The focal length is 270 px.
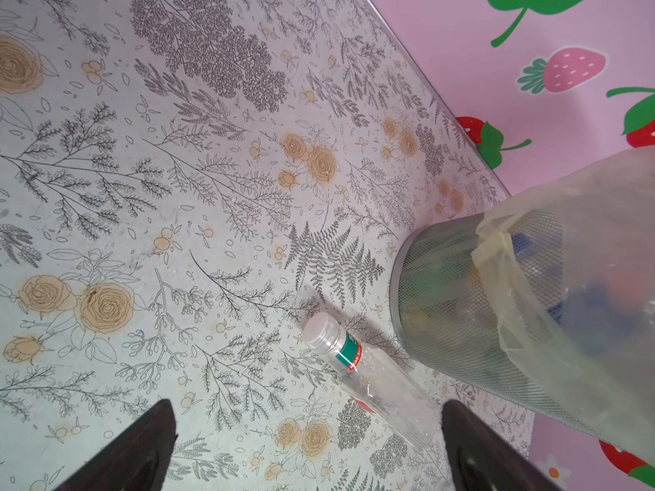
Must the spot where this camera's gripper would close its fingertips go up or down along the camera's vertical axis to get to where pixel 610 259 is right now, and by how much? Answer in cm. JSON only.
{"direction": "up", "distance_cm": 4.5}

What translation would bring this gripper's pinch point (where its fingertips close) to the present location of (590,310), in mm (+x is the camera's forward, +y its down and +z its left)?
(94, -14, -176)

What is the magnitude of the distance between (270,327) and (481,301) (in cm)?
22.0

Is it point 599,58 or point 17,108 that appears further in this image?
point 599,58

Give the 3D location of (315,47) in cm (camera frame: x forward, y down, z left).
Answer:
(34.7, -22.9, 1.6)

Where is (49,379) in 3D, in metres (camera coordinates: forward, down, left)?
(0.193, 0.095, 0.211)

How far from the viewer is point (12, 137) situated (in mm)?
191

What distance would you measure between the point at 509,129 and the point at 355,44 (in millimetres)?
322

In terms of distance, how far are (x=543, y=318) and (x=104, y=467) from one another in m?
0.270

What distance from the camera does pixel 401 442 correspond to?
15.55 inches

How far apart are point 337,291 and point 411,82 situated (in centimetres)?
33.2

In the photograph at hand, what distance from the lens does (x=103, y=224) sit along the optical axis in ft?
0.716

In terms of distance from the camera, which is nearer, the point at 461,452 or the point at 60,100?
the point at 461,452

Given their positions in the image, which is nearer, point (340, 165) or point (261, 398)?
point (261, 398)

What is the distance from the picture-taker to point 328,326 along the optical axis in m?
0.285

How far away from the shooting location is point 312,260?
1.074 ft

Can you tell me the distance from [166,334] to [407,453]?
0.373 metres

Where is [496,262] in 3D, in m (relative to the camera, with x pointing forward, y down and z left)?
(0.273, 0.016, -0.161)

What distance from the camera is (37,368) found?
0.623 feet

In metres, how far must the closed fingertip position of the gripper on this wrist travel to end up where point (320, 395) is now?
0.257

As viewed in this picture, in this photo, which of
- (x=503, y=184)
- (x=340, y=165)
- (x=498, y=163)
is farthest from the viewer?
(x=503, y=184)

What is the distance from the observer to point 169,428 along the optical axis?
0.084m

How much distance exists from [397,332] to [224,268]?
25.3 centimetres

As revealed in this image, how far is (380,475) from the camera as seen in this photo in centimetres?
36.8

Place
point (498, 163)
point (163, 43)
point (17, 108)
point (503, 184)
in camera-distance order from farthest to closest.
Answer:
point (503, 184)
point (498, 163)
point (163, 43)
point (17, 108)

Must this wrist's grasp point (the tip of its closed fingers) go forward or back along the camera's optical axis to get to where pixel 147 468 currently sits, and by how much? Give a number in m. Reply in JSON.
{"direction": "back", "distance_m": 0.021}

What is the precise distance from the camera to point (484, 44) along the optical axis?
425 millimetres
